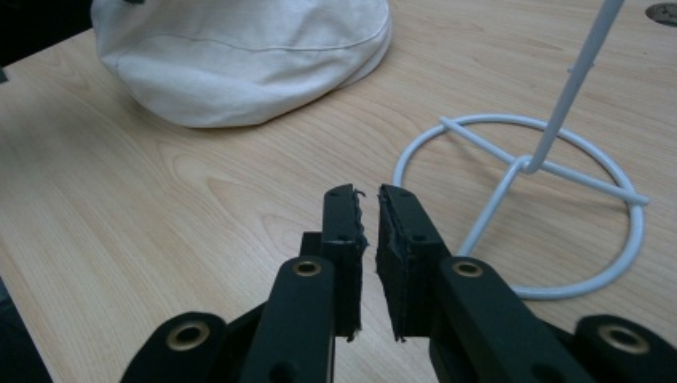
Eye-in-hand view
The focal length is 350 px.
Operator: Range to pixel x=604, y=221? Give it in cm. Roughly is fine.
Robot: Approximately 19 cm.
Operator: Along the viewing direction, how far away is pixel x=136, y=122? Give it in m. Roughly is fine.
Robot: Close to 0.30 m.
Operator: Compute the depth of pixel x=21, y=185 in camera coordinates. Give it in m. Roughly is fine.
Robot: Looks like 0.26 m.
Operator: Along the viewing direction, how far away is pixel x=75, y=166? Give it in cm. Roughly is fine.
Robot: Looks like 27 cm.
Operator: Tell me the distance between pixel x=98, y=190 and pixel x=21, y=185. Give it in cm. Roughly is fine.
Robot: Around 7 cm, point to point.
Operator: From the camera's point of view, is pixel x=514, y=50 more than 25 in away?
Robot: Nope
